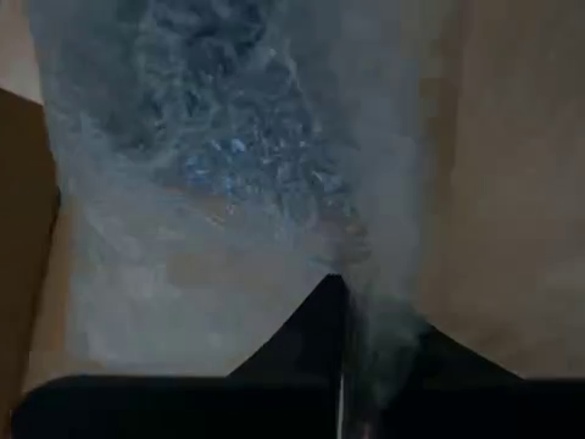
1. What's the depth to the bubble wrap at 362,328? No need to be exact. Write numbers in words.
Eight centimetres.
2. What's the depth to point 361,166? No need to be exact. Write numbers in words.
Sixteen centimetres.
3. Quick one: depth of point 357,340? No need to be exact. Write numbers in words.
Nine centimetres.
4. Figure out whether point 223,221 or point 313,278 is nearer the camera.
Point 313,278.
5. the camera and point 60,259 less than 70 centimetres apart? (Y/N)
Y.
